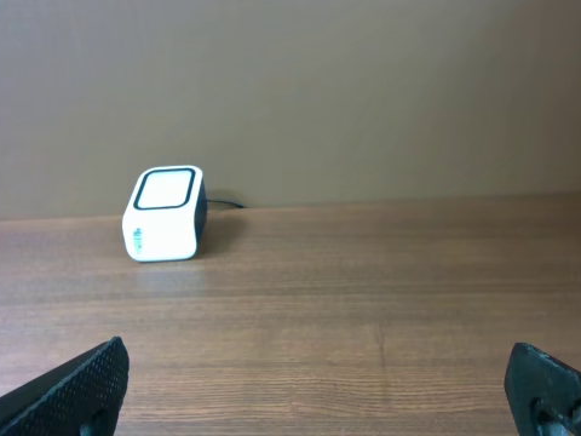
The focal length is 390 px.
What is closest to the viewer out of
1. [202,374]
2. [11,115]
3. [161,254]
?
[202,374]

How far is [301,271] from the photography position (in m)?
0.469

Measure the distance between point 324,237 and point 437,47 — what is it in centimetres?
31.1

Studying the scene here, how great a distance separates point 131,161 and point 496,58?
566 millimetres

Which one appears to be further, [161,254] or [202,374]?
[161,254]

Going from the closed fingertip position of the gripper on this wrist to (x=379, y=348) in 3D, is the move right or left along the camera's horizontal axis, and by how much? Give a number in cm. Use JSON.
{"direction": "right", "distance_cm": 7.4}

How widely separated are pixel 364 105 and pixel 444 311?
0.326 meters

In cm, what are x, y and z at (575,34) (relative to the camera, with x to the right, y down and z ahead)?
(40.2, -25.9, 52.1)

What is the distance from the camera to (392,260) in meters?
0.476

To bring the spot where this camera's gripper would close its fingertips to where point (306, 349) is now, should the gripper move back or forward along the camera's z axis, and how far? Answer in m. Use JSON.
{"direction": "forward", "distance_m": 0.260}

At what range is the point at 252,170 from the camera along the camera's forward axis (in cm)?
62.5

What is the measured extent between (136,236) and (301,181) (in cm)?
26.1

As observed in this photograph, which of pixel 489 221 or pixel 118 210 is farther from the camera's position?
pixel 118 210

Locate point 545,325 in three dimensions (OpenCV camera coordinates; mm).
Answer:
(243, 102, 356)

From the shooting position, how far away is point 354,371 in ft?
1.072

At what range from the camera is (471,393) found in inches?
11.67

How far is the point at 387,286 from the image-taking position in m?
0.431

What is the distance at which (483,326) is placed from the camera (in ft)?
1.185

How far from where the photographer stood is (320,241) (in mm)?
534

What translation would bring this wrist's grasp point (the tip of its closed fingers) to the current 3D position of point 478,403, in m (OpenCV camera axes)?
(0.136, 0.106, 0.192)

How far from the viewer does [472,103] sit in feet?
1.864

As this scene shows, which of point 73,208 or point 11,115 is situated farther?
point 73,208

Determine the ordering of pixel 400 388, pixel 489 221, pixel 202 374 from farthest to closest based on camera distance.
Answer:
pixel 489 221 → pixel 202 374 → pixel 400 388

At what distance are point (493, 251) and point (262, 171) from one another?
35.4 cm

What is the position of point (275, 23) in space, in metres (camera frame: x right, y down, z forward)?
(-0.020, -0.264, 0.532)

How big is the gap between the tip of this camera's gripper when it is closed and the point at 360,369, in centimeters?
25.6
